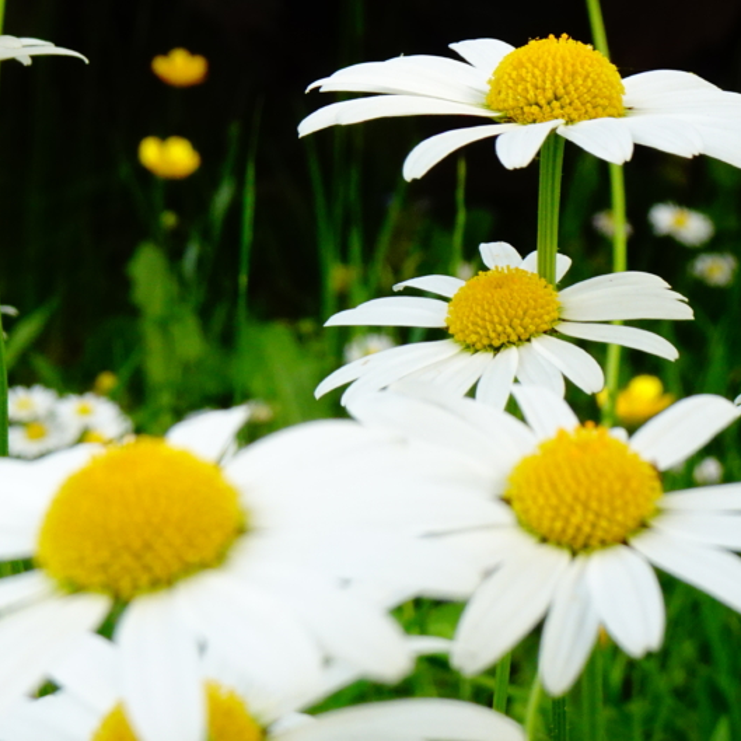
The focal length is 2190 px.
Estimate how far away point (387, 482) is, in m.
0.17
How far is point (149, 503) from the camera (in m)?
0.18
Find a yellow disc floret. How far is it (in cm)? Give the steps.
Location: (139, 520)
Endpoints: (37, 549), (236, 493)
Size in pixels = √((236 - 37)² + (549 - 493)²) = 207 px
Actual size ≈ 1.7 cm
Distance = focal length · actual size / size in pixels = 2190 · 1.7 / 207 = 18.0 cm
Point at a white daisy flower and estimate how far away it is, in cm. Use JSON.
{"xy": [562, 104], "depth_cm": 24.4}
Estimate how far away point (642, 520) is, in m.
0.19
